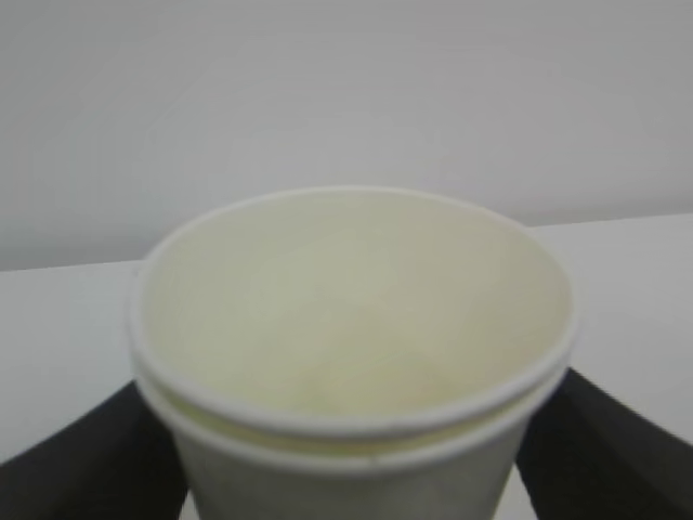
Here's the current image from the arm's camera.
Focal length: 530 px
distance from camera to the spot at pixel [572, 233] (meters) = 0.292
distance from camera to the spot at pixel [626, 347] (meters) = 0.203
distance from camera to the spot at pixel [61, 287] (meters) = 0.229
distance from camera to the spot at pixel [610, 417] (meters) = 0.086
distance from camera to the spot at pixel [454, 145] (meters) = 0.282
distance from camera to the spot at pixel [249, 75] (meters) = 0.239
